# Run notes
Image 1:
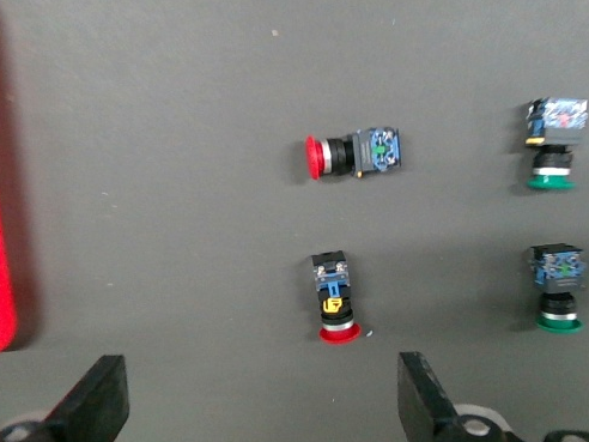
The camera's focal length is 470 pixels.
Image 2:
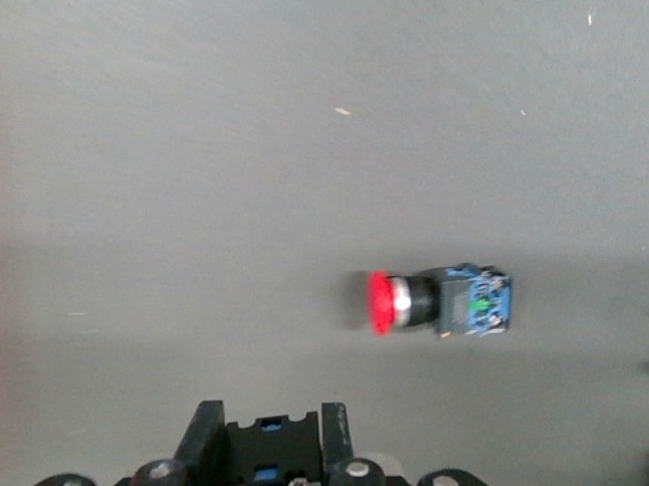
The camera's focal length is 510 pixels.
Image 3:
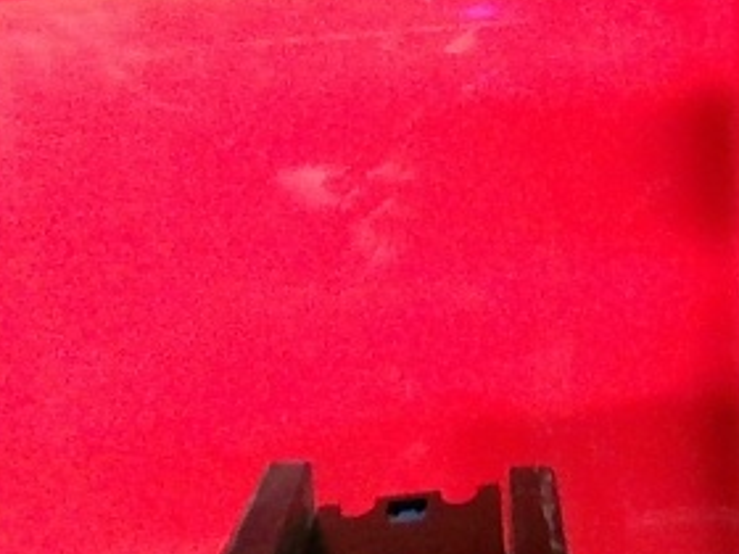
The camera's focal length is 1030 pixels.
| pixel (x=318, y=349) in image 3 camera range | 20.9 centimetres |
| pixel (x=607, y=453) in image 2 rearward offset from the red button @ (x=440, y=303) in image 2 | 5.4 centimetres |
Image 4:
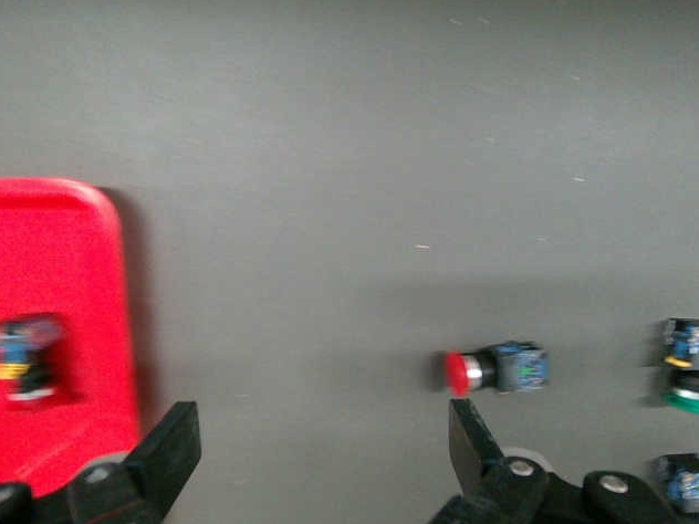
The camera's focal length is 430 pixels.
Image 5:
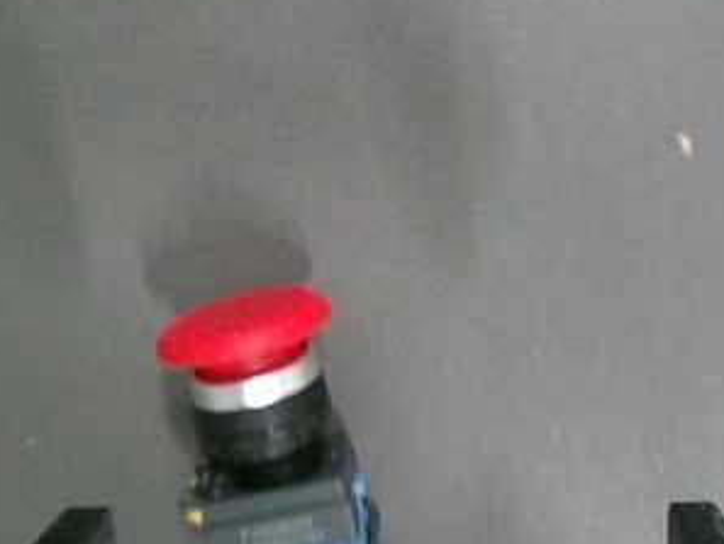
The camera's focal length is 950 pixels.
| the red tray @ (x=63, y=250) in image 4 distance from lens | 36.4 centimetres |
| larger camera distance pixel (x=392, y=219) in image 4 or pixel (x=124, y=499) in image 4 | Pixel (x=392, y=219) in image 4 |
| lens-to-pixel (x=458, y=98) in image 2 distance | 29.9 centimetres |
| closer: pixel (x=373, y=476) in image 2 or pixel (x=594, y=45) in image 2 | Pixel (x=373, y=476) in image 2 |
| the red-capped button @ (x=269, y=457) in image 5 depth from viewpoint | 21.3 centimetres |
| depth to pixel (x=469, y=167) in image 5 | 22.9 centimetres |
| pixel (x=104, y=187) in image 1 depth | 42.4 centimetres |
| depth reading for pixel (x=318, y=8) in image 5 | 22.4 centimetres |
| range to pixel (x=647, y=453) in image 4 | 40.3 centimetres |
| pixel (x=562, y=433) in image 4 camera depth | 39.9 centimetres |
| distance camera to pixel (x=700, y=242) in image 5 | 23.0 centimetres |
